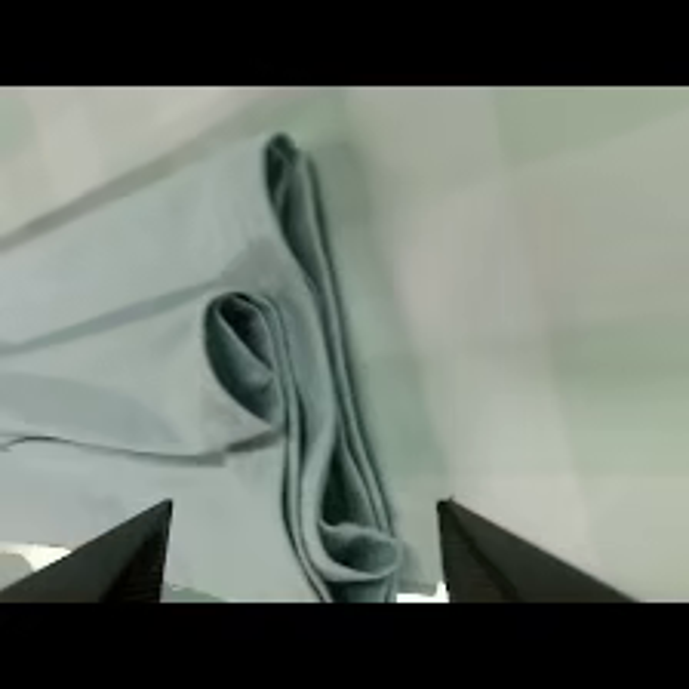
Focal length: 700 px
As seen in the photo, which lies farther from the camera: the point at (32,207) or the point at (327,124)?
the point at (32,207)
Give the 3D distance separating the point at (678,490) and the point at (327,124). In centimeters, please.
14.3 cm
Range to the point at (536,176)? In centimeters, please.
18.0 cm
